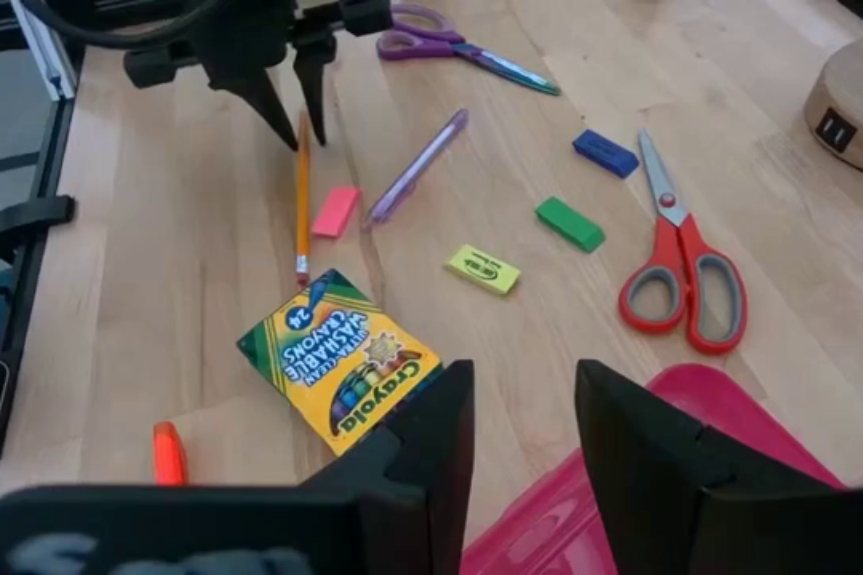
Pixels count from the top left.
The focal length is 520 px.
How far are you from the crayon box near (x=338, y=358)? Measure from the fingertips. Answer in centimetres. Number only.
19
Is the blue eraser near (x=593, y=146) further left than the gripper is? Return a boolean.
false
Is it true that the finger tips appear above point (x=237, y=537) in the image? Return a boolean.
true
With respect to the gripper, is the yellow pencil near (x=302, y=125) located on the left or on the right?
left
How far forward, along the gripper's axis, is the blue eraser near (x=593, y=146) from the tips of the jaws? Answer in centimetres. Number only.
31
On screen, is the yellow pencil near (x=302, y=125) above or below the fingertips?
above
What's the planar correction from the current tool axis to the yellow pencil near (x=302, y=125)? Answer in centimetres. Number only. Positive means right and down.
[-15, -3]
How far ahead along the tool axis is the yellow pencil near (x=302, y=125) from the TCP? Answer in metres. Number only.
0.35
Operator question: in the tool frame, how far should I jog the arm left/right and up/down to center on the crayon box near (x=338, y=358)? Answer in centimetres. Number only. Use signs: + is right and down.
[-9, 8]
